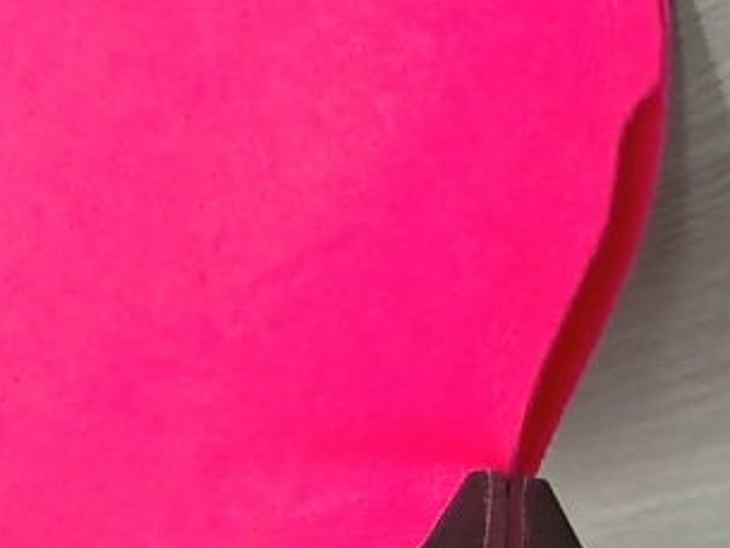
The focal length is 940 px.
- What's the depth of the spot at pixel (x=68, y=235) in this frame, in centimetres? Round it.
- 42 cm
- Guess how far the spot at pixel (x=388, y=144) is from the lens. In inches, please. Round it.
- 12 in
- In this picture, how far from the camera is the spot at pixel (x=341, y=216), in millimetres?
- 314 mm
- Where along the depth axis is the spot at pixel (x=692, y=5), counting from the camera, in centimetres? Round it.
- 24 cm
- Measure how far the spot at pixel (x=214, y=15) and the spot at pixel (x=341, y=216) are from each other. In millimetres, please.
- 95 mm
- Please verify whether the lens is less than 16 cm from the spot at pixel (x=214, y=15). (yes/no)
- no
